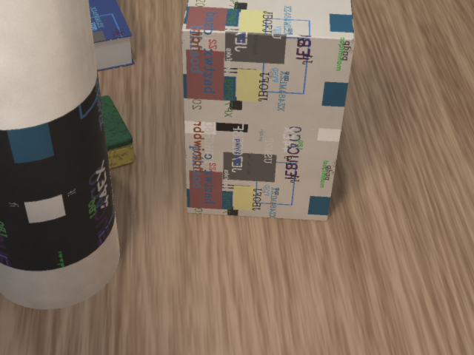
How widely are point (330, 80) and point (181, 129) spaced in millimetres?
189

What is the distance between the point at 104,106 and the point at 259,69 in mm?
183

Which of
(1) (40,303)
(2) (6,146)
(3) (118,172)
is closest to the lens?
(2) (6,146)

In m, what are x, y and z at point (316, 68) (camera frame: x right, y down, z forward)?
(0.048, -0.066, 0.475)

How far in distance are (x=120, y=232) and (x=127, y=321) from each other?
0.077m

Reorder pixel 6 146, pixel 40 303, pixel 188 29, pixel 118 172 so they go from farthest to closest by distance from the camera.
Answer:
pixel 118 172
pixel 40 303
pixel 188 29
pixel 6 146

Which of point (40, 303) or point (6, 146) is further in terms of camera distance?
point (40, 303)

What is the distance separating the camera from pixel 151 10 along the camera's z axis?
762 mm

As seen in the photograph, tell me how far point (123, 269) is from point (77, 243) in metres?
0.065

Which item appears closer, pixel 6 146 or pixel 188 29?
pixel 6 146

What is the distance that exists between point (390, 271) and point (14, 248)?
25.0 centimetres

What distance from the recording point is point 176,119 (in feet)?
2.126

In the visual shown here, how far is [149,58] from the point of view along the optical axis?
707 millimetres

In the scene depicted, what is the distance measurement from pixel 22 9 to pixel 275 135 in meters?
0.206

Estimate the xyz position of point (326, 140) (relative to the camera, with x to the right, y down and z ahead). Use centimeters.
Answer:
(5.9, -2.4, 51.6)

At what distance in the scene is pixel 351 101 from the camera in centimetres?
67.0

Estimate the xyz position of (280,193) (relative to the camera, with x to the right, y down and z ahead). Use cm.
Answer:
(3.1, 1.1, 55.3)

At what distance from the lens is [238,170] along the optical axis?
1.769 ft

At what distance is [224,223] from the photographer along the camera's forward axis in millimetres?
567

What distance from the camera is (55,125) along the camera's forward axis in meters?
0.411

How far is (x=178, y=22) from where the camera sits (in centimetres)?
74.9

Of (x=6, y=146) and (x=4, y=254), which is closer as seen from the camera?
(x=6, y=146)

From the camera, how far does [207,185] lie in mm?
551
